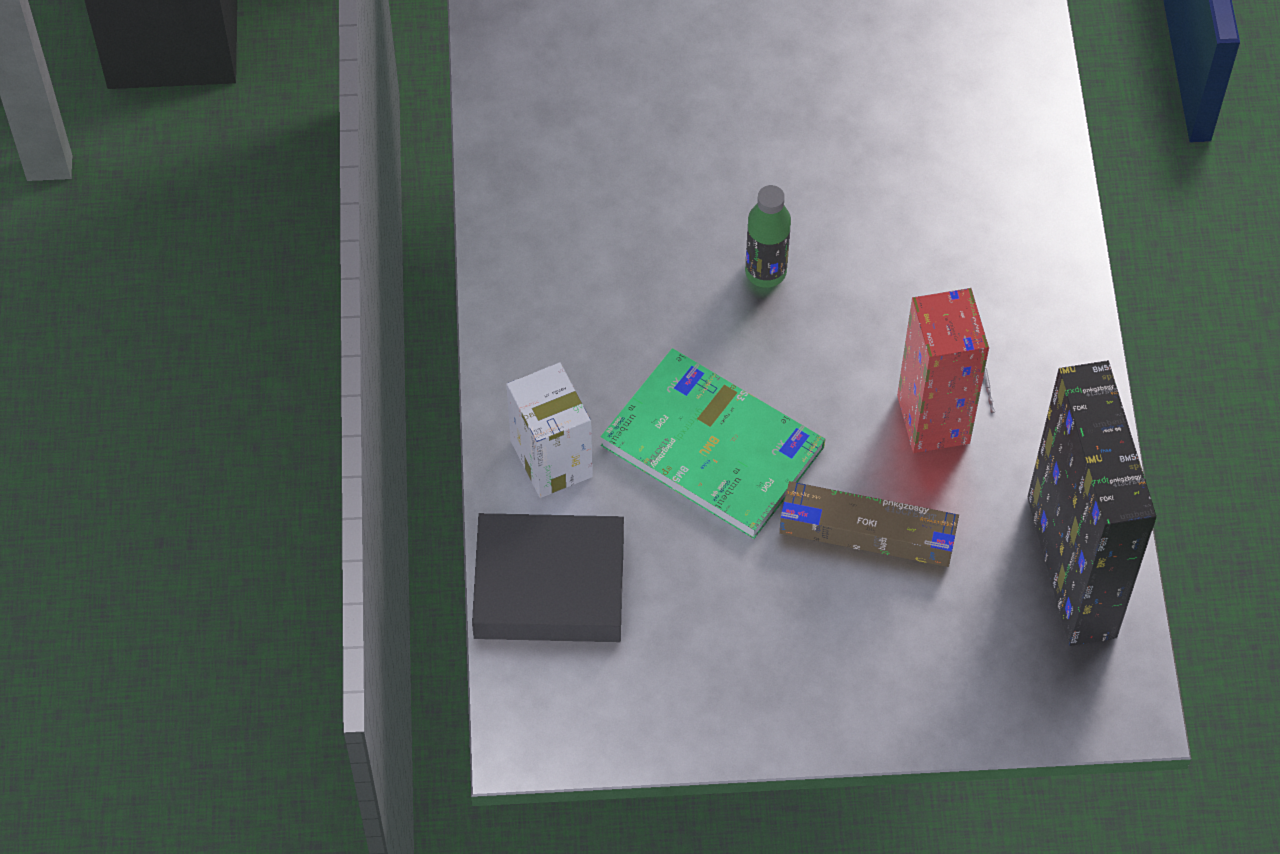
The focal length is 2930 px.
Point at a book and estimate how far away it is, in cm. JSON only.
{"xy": [712, 442], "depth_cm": 325.0}
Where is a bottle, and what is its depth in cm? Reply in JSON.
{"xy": [768, 238], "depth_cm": 328.9}
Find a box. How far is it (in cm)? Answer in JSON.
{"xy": [942, 369], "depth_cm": 311.6}
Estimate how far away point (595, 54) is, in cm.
354.4
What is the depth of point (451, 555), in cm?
388.3
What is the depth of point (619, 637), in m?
3.139
